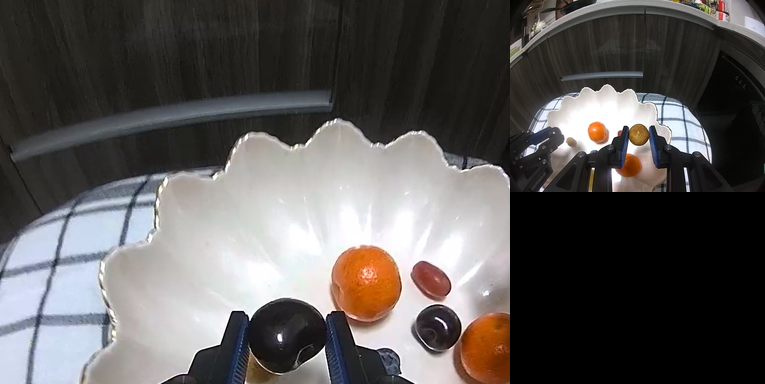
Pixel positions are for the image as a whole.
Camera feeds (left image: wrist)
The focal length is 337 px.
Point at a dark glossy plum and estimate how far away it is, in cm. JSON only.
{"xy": [286, 341], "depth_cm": 11.0}
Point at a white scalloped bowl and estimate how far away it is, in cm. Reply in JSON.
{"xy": [236, 213], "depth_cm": 21.5}
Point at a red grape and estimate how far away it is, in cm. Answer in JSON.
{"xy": [429, 278], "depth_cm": 20.6}
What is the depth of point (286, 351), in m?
0.11
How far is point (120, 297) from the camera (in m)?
0.15
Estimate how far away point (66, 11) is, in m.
0.31
